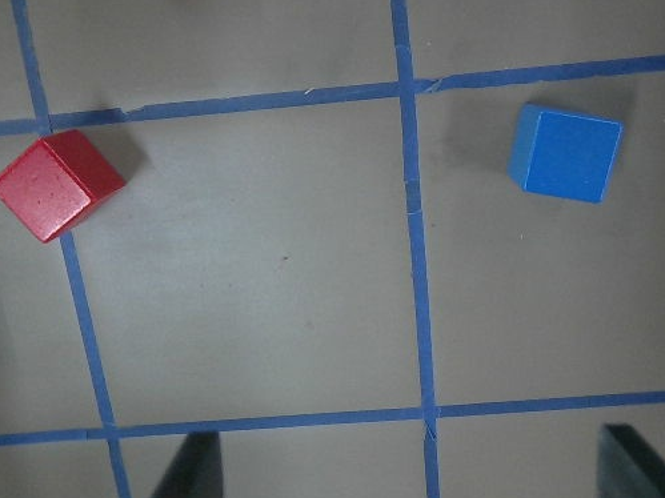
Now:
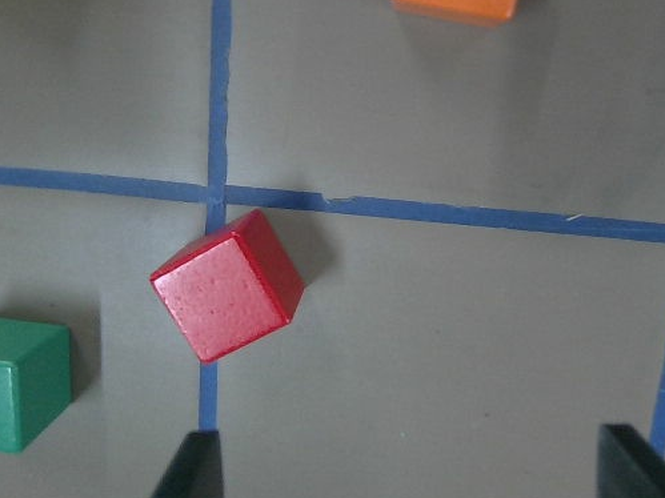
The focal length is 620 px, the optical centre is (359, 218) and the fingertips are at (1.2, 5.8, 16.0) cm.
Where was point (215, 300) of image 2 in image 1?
[39, 192]
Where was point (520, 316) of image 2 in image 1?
[289, 175]
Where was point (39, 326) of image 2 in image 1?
out of view
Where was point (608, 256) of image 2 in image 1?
[341, 116]
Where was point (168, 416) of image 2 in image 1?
[50, 302]
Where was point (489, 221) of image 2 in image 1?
[248, 106]
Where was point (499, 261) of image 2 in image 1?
[263, 135]
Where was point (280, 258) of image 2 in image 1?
[96, 160]
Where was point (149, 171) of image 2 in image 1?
out of view
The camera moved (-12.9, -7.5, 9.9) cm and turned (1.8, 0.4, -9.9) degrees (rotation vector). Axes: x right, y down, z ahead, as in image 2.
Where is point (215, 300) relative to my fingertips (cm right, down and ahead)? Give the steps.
Match in image 1: (39, 192)
Lens distortion: small
Corrected for the turn = (39, 192) rotated by (-1.8, -0.4, 9.9) degrees = (42, 156)
Shift in x = 42 − 215 = -173 px
Pixels from centre = 42 − 359 = -317 px
Depth = (focal length × move right − pixels from centre × move ahead) ÷ shift = (620 × (-12.9) − (-317) × 9.9) ÷ (-173) = (-7998 − (-3138.3)) ÷ (-173) = -4859.7 ÷ (-173) = 28.1 cm
Right of the camera = (x − centre x) × depth ÷ focal length = (215 − 359) × 28.1 ÷ 620 = -6.5 cm
Down from the camera = (y − centre y) × depth ÷ focal length = (300 − 218) × 28.1 ÷ 620 = 3.7 cm
Offset = (right, down, depth) − fingertips = (-6.5, 3.7, 28.1) − (1.2, 5.8, 16.0) = (-7.7, -2.1, 12.1) cm
Between the fingers? no
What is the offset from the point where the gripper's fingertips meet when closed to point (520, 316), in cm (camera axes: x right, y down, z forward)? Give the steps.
Match in image 1: (289, 175)
Lens distortion: small
Corrected for the turn = (289, 175) rotated by (-1.8, -0.4, 9.9) degrees = (292, 183)
Shift in x = 292 − 520 = -228 px
Pixels from centre = 292 − 359 = -67 px
Depth = (focal length × move right − pixels from centre × move ahead) ÷ shift = (620 × (-12.9) − (-67) × 9.9) ÷ (-228) = (-7998 − (-663.3)) ÷ (-228) = -7334.7 ÷ (-228) = 32.2 cm
Right of the camera = (x − centre x) × depth ÷ focal length = (520 − 359) × 32.2 ÷ 620 = 8.4 cm
Down from the camera = (y − centre y) × depth ÷ focal length = (316 − 218) × 32.2 ÷ 620 = 5.1 cm
Offset = (right, down, depth) − fingertips = (8.4, 5.1, 32.2) − (1.2, 5.8, 16.0) = (7.2, -0.7, 16.2) cm
Between the fingers? no
